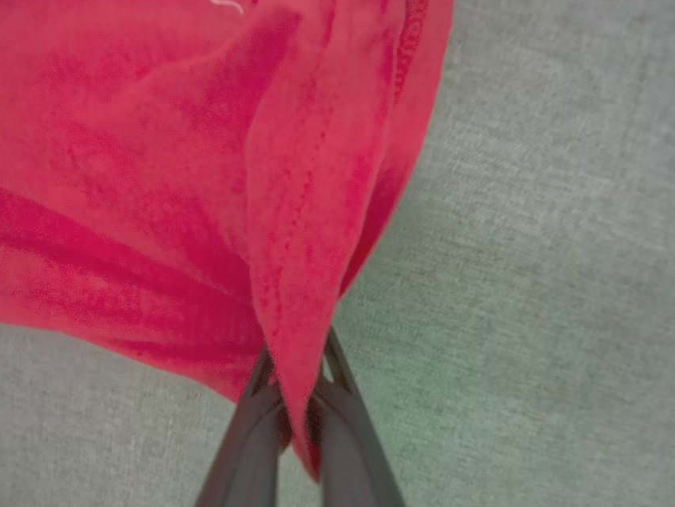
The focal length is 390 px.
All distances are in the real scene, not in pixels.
The distance from the point at (131, 444) to the point at (25, 454) is 4 cm.
A straight line from the point at (410, 327) to the point at (183, 321) would be 7 cm long.
The point at (176, 359) appears at a camera distance of 11 cm.
